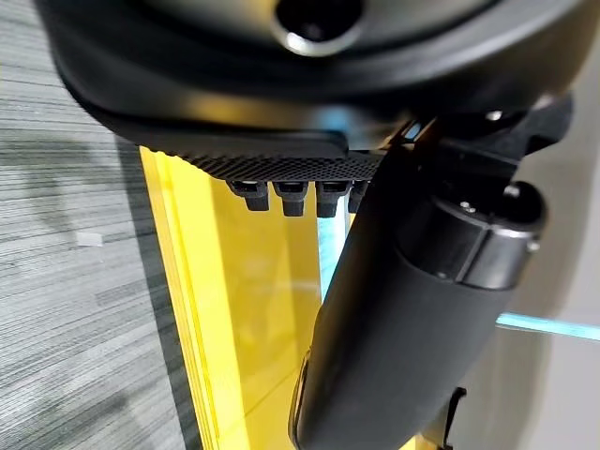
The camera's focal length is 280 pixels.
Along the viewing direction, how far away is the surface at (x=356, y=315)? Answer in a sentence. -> The image puts the surface at (x=356, y=315) at a depth of 7.8cm.
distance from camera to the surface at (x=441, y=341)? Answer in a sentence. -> The camera's distance to the surface at (x=441, y=341) comes out to 7.3cm.
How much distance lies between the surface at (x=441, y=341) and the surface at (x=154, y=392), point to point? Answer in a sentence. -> As the crow flies, the surface at (x=441, y=341) to the surface at (x=154, y=392) is 90.3cm.
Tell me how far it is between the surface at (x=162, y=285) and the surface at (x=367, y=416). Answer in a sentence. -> The segment joining the surface at (x=162, y=285) and the surface at (x=367, y=416) has a length of 77.5cm.
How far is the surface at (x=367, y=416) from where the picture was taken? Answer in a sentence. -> The range from the camera to the surface at (x=367, y=416) is 9.3cm.
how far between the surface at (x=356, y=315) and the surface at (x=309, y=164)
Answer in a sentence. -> distance from the surface at (x=356, y=315) to the surface at (x=309, y=164) is roughly 4.8cm
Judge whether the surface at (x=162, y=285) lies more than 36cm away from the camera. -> Yes
